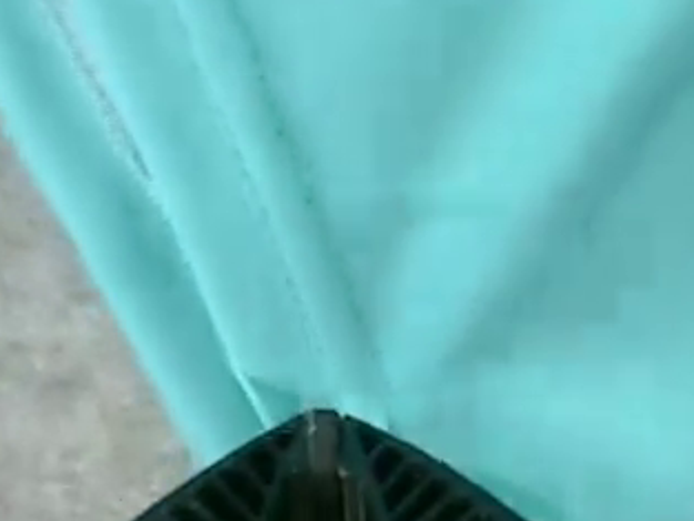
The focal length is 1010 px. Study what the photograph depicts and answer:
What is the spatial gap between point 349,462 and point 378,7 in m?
0.056

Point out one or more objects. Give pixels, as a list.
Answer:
- teal cloth [628, 154]

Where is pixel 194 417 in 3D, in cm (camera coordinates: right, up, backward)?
(-2.2, -2.3, -14.6)

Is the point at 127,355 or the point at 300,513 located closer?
the point at 300,513

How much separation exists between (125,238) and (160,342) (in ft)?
0.051

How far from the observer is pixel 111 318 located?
0.468 feet

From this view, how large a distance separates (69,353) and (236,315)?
2.5 cm

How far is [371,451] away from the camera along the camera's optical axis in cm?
11.6

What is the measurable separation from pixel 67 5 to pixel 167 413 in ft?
0.189

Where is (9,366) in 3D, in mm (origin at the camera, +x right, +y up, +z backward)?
(-48, -15, -146)

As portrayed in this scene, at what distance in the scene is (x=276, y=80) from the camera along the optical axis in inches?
5.10

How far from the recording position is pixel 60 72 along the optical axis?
131mm

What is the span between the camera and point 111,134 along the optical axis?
0.439 feet

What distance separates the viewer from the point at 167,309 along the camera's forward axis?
14.1 centimetres

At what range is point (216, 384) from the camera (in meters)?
0.144

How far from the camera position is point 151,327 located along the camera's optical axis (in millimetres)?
142
